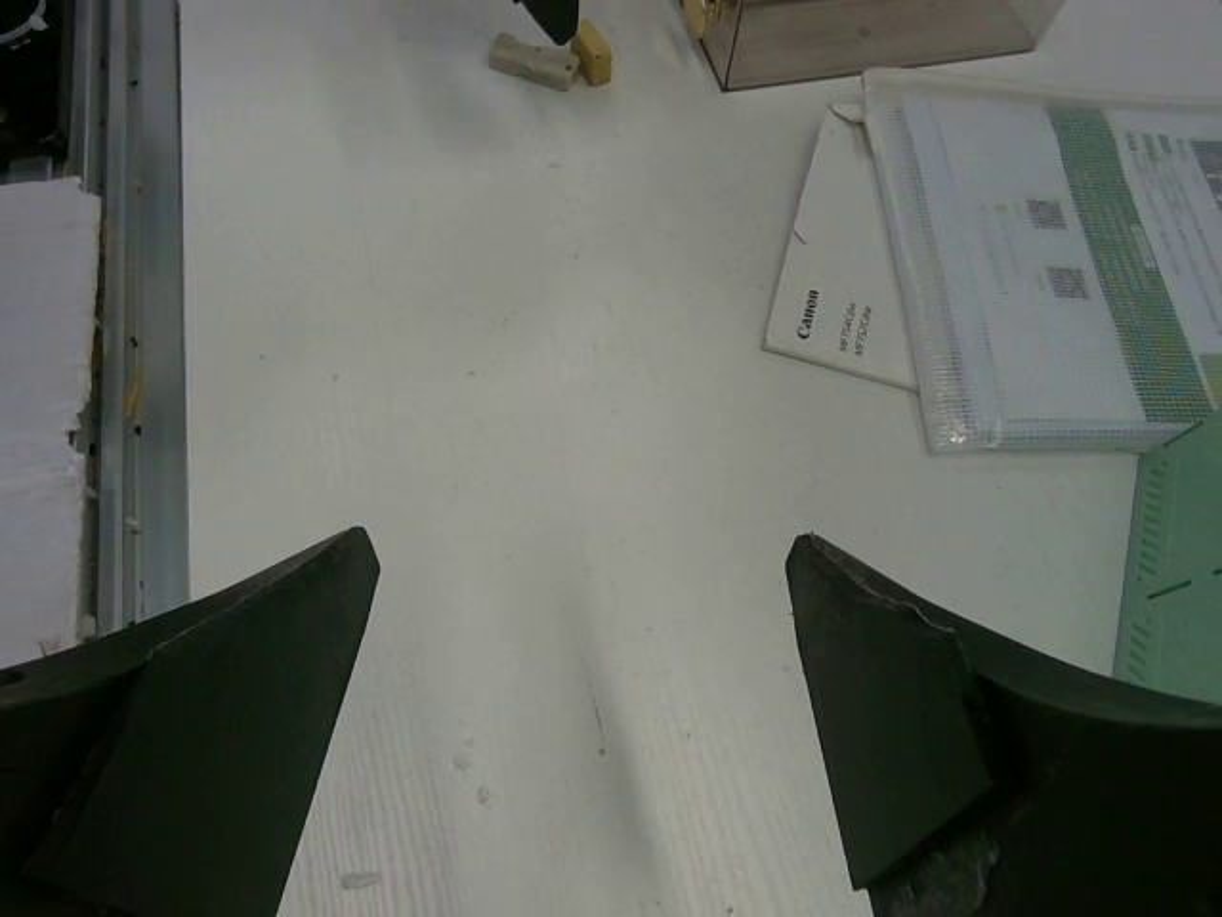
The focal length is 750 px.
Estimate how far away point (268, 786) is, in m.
0.106
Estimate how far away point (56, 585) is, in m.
0.308
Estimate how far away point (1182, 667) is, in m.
0.281
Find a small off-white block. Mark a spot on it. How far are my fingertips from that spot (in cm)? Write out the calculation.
Where the fingertips would meet: at (580, 553), depth ~ 14.9 cm
Small off-white block: at (548, 67), depth ~ 44.6 cm
Forward = object depth - fingertip depth = 44.6 - 14.9 = 29.7 cm
Right of the fingertips ~ -3.1 cm
Down from the fingertips ~ -25.8 cm
Total distance = sqrt(forward**2 + right**2 + down**2) = sqrt(29.7**2 + (-3.1)**2 + (-25.8)**2) = 39.5 cm
